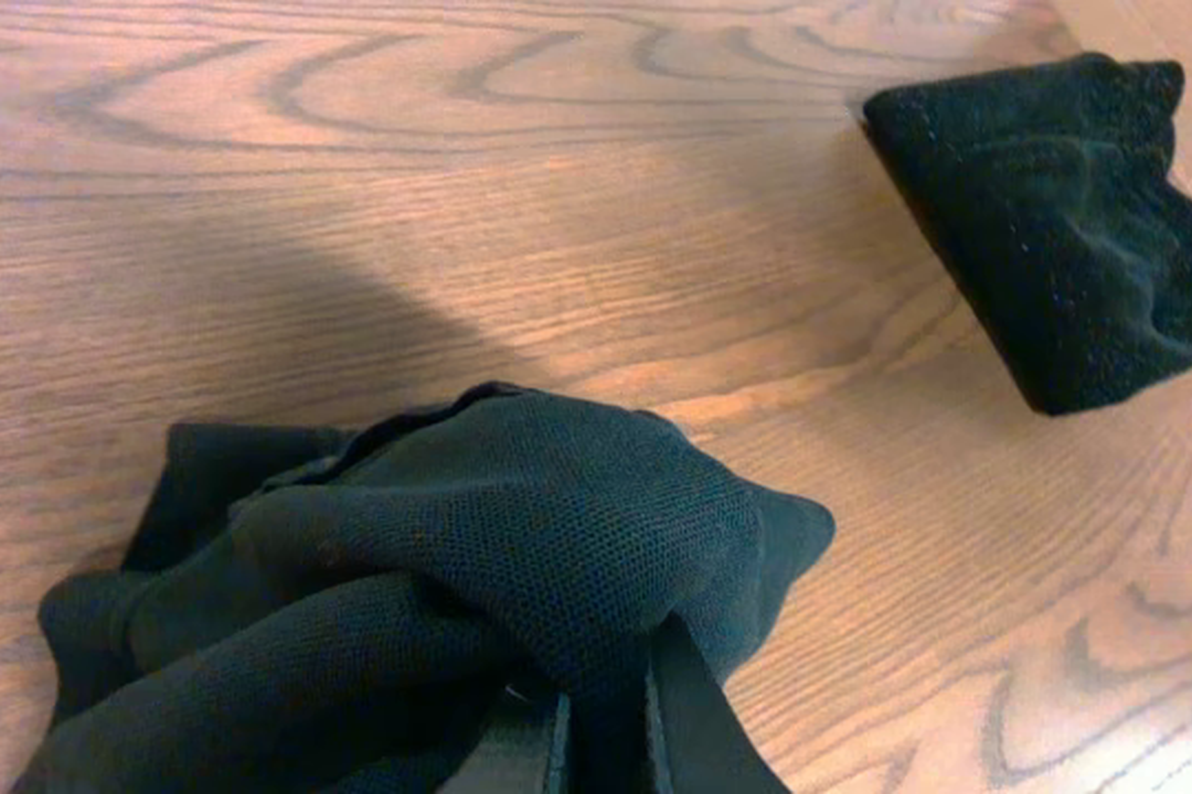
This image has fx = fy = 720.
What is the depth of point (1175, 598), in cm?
46.4
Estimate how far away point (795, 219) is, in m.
0.478
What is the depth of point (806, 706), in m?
0.344
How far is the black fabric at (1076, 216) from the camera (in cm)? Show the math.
Actual size ≈ 24.2 cm
Endpoints: (1011, 70), (1151, 382)
Apparent size = √((1151 − 1011)² + (382 − 70)²) = 342 px
Distance from the camera = focal length × actual size ÷ apparent size = 720 × 24.2 ÷ 342 = 50.9 cm
